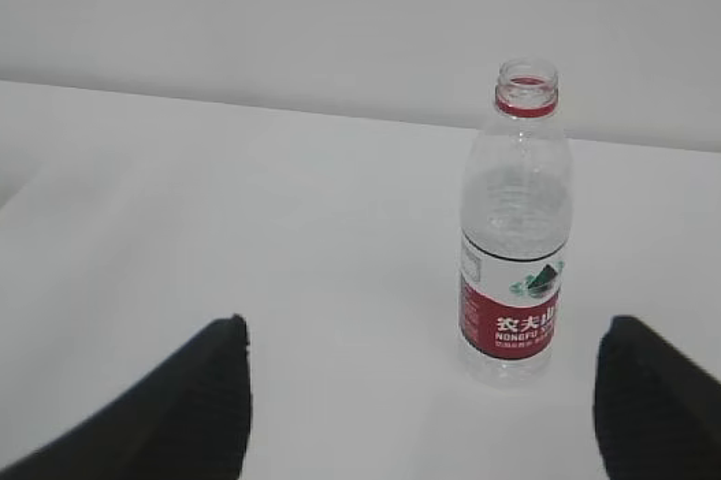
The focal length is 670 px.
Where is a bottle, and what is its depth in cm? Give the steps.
Position in the image: (517, 207)
Edges: (461, 221), (569, 223)
Apparent span = √((569 − 461)² + (223 − 221)²) = 108 px
Real span ≈ 5.9 cm
Depth = focal length × real span ÷ apparent span = 670 × 5.9 ÷ 108 = 36.6 cm
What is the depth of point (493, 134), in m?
0.346
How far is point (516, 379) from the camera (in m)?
0.445
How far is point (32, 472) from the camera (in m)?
0.072
